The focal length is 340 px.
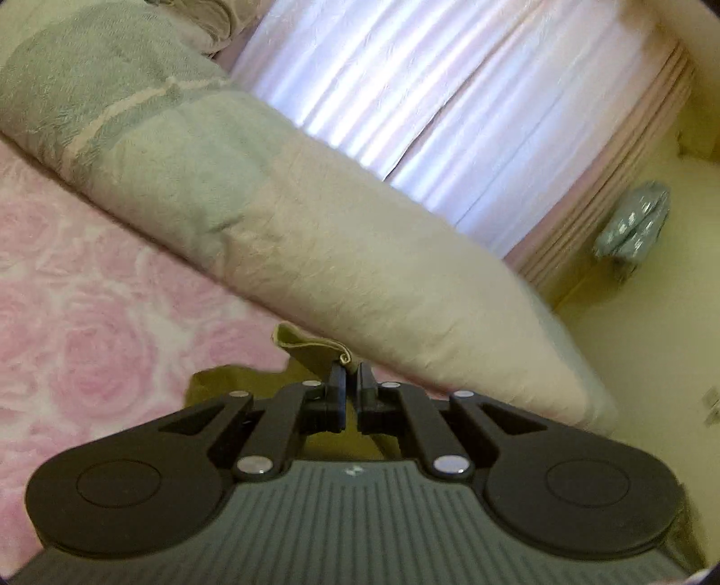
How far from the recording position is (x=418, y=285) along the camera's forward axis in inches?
20.66

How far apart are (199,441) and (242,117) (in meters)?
0.657

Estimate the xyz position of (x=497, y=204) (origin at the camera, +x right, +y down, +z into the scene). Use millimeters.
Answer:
(684, -411, 1455)

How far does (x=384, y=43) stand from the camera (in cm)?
109.7

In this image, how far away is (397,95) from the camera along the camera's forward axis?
121.8cm

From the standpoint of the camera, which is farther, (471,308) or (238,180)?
(471,308)

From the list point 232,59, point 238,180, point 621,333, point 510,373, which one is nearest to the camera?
point 238,180

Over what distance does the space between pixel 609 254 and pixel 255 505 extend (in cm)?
192.7

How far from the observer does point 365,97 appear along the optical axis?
122.4cm

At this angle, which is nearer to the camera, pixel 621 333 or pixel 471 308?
pixel 471 308

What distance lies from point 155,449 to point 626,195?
2158mm

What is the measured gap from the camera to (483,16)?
102.1cm

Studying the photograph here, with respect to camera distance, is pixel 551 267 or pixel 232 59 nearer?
pixel 232 59

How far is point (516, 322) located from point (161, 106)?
82.4cm

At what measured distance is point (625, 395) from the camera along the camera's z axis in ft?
4.409

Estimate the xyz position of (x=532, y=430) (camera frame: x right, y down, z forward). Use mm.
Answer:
(46, 35, 73)

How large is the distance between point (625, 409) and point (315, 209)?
189.6 centimetres

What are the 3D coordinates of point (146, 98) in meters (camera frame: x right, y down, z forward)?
(-0.310, -0.293, 0.383)

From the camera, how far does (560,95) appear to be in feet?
3.887

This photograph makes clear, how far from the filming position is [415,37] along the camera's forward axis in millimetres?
1082

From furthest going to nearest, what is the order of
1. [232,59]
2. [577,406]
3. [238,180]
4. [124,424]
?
[232,59] > [577,406] > [238,180] > [124,424]

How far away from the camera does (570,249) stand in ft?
4.928

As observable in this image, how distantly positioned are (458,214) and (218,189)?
1306 mm
